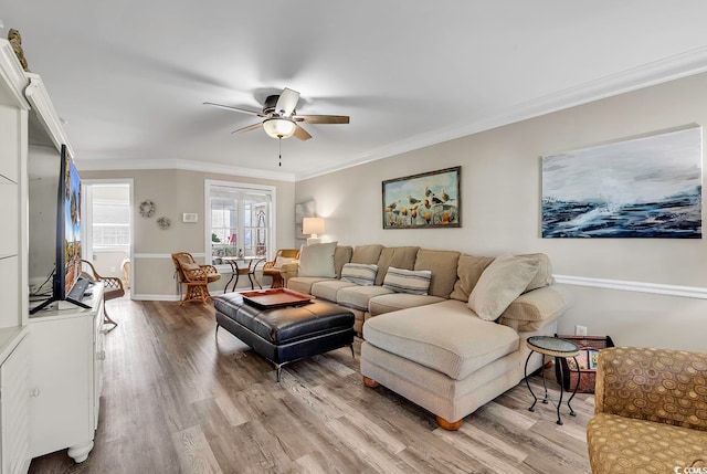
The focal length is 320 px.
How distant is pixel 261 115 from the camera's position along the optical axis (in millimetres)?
2926

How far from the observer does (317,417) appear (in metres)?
2.03

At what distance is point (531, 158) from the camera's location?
309 cm

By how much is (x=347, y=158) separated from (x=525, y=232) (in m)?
3.02

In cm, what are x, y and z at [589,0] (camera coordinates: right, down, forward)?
(128, -128, 173)

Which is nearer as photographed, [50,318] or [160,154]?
[50,318]

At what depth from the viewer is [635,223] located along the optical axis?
2467 millimetres

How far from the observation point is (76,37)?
203cm

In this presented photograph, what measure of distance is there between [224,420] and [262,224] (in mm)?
4924

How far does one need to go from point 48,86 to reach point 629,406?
440 cm

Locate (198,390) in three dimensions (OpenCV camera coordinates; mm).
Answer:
(-1155, 1143, 2371)

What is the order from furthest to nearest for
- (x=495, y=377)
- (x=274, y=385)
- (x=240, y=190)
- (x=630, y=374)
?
(x=240, y=190) → (x=274, y=385) → (x=495, y=377) → (x=630, y=374)

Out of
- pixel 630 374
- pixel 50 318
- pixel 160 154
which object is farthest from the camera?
pixel 160 154

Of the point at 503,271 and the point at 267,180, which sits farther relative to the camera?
the point at 267,180

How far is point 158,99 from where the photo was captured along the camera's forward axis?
297cm

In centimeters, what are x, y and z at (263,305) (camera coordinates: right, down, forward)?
(-80, 61, 282)

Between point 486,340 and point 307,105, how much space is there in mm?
2581

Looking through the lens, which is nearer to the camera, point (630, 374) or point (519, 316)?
point (630, 374)

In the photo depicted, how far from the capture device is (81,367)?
65.7 inches

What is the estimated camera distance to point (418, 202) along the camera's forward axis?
13.8 ft

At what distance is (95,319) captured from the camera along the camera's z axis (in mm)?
1771

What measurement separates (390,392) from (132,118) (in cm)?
382

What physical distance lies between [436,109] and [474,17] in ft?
4.61
